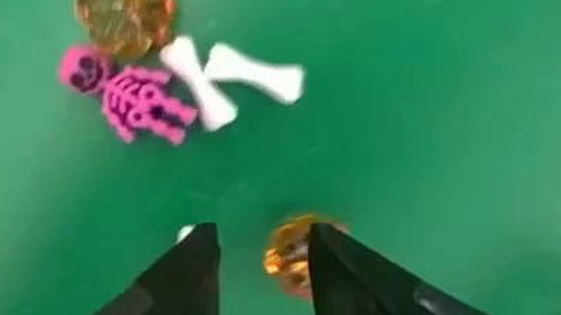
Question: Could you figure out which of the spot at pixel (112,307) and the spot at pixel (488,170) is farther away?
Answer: the spot at pixel (488,170)

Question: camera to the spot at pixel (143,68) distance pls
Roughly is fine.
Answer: 4 in

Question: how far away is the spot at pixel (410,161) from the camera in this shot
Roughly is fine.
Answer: 5 in

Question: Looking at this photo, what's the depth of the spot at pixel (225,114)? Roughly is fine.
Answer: 5 in

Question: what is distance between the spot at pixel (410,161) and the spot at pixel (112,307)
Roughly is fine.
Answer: 3 in

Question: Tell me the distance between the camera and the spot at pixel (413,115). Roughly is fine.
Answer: 5 in

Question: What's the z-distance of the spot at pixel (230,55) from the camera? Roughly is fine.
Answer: 4 in

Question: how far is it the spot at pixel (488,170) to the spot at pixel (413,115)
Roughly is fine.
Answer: 1 in

